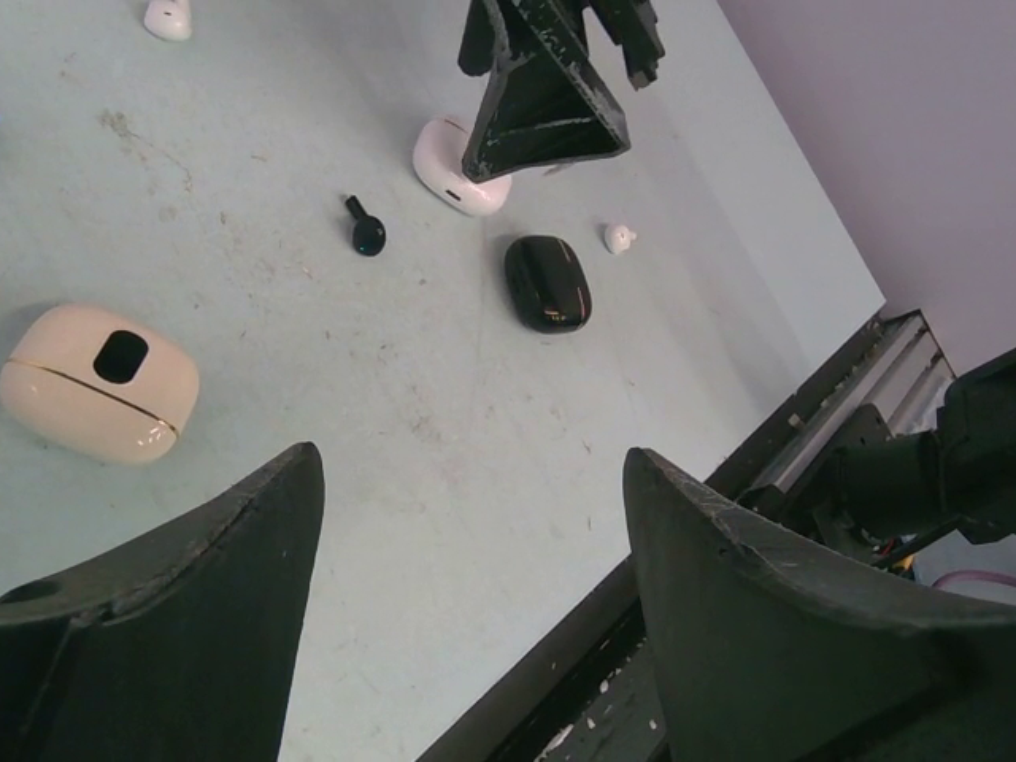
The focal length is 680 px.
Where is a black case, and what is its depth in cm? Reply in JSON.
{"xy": [546, 278], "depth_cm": 34.6}
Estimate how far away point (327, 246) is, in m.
0.301
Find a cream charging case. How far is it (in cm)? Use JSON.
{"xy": [97, 381], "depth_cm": 20.6}
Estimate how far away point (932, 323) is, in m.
0.677
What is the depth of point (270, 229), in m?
0.287
